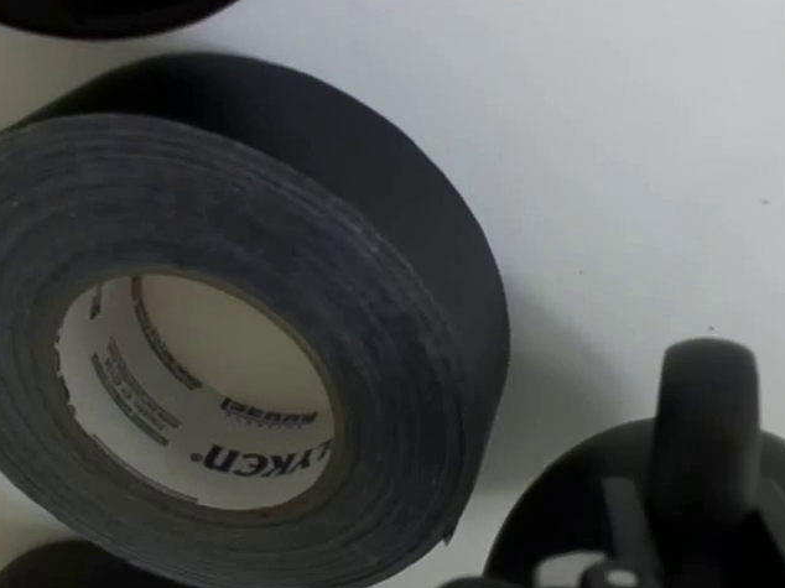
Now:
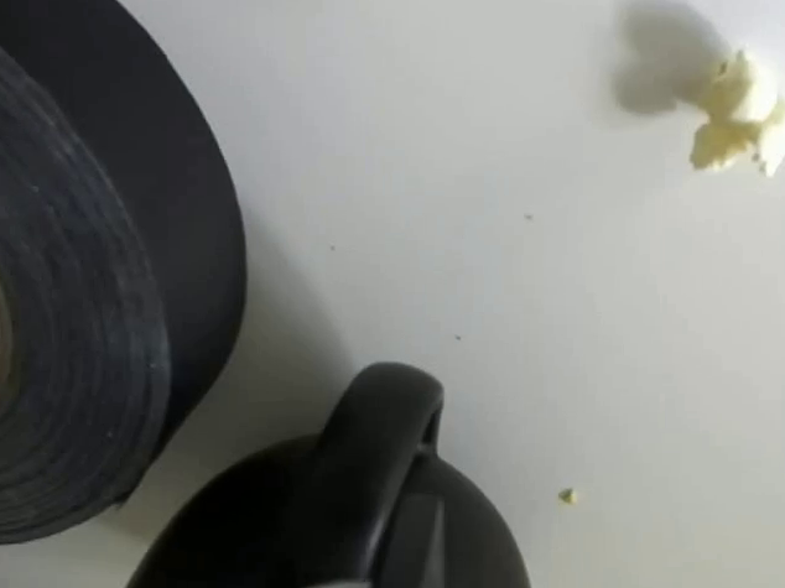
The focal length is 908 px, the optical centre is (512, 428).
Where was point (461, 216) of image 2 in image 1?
[701, 217]
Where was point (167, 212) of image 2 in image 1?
[451, 280]
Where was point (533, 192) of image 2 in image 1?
[768, 179]
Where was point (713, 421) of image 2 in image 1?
out of view
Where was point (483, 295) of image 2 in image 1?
[732, 285]
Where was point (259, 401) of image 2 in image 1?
[534, 424]
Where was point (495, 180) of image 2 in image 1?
[730, 177]
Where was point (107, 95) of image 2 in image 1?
[387, 193]
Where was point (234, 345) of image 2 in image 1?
[506, 379]
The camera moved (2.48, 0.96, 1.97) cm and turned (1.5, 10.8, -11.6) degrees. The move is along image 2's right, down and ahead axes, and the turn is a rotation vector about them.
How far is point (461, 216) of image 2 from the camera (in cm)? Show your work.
In image 1: (701, 217)
Lens distortion: small
With the camera's turn undone = (701, 217) rotated by (-1.5, -10.8, 11.6) degrees = (563, 271)
Shift in x = 563 - 461 = 102 px
Pixels from centre = 563 - 512 = 51 px
Depth = (focal length * move right - pixels from centre * move ahead) / shift = (908 * 2.48 - 51 * 1.97) / 102 = (2251.84 - 100.47) / 102 = 2151.37 / 102 = 21.1 cm
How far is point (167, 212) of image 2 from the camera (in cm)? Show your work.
In image 1: (451, 280)
Lens distortion: small
With the camera's turn undone = (451, 280) rotated by (-1.5, -10.8, 11.6) degrees = (306, 273)
Shift in x = 306 - 167 = 139 px
Pixels from centre = 306 - 512 = -206 px
Depth = (focal length * move right - pixels from centre * move ahead) / shift = (908 * 2.48 - (-206) * 1.97) / 139 = (2251.84 - (-405.82)) / 139 = 2657.66 / 139 = 19.1 cm
